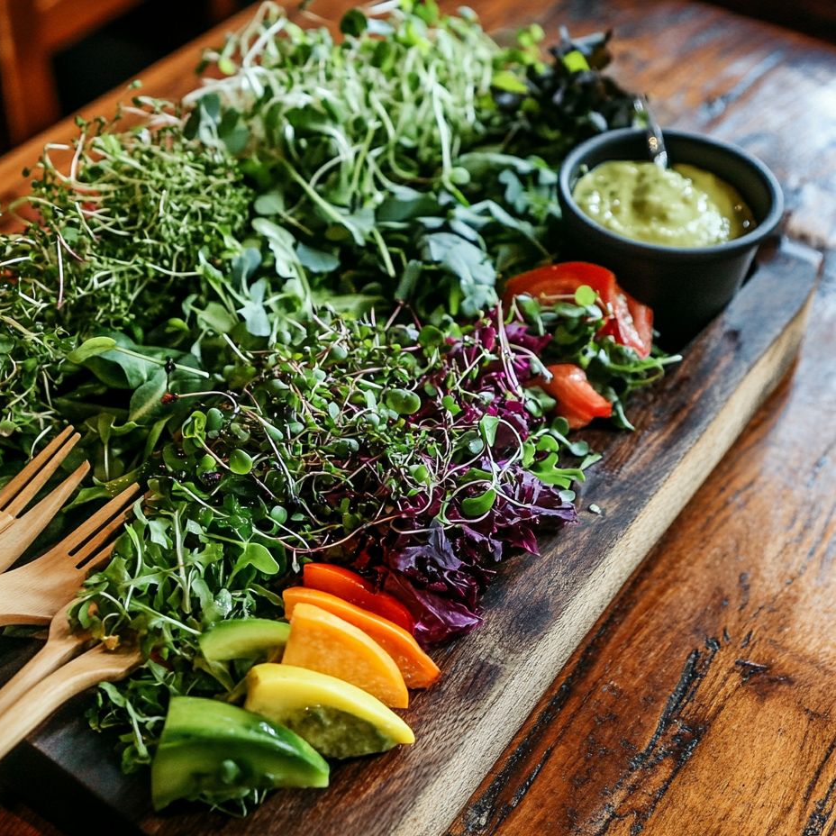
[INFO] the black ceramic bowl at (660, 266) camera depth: 0.632 m
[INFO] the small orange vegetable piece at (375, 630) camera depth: 0.521 m
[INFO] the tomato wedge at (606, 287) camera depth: 0.635 m
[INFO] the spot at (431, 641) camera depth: 0.536 m
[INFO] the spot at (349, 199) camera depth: 0.683 m
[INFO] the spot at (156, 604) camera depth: 0.519 m
